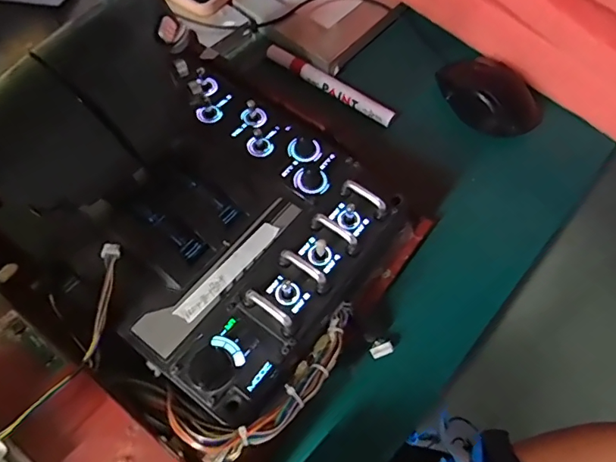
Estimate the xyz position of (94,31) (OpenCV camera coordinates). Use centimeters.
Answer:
(-12.1, -11.4, 27.0)

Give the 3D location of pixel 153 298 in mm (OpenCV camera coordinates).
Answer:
(-90, 39, 285)

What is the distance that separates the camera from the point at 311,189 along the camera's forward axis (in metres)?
0.32

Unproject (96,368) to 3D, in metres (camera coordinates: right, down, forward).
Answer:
(-0.127, 0.082, 0.295)

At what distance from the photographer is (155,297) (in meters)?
0.28

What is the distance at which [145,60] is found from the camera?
28.5 cm

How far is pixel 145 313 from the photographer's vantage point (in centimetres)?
28.2

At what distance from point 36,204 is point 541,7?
391mm

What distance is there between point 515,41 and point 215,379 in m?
0.38

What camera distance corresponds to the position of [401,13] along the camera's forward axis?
1.535 ft

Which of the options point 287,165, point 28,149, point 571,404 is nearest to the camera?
point 28,149

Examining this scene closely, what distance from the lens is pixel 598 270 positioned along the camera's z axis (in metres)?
1.29

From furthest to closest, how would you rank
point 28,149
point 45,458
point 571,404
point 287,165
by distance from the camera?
1. point 571,404
2. point 287,165
3. point 28,149
4. point 45,458

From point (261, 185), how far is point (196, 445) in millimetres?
160

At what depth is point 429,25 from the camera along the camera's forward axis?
46.3 cm

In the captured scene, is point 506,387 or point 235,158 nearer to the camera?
point 235,158

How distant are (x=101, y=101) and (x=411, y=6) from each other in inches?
12.92

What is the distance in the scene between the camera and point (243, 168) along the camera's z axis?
0.33 metres

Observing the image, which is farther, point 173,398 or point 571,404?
point 571,404

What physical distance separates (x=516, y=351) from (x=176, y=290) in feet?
5.08

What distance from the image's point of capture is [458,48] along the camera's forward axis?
0.46 meters

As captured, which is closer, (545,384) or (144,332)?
(144,332)

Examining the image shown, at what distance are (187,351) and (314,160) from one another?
148 mm
